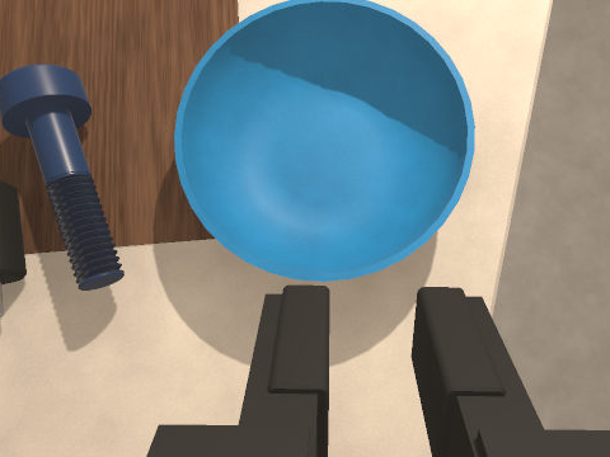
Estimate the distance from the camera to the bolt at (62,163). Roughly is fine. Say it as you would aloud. twenty-four centimetres
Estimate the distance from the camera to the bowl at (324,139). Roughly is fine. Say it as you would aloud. twenty-six centimetres
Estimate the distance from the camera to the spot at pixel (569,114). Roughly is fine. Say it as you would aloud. one hundred thirteen centimetres
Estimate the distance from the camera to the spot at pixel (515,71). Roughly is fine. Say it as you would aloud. twenty-six centimetres
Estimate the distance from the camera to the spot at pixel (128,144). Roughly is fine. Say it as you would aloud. twenty-seven centimetres
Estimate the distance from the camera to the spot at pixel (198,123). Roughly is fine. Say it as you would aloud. twenty-five centimetres
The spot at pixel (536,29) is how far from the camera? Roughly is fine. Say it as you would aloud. twenty-seven centimetres
